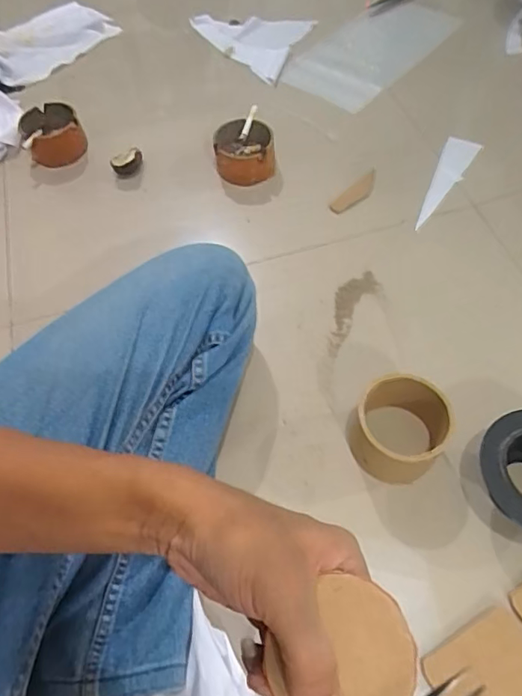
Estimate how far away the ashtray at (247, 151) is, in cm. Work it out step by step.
Edge pixels: (252, 106), (252, 186)
Real size ≈ 11.1 cm
Apparent size = 186 − 106 = 80 px
Focal length ≈ 520 px
Depth = focal length × real size ÷ apparent size = 520 × 11.1 ÷ 80 = 72.2 cm
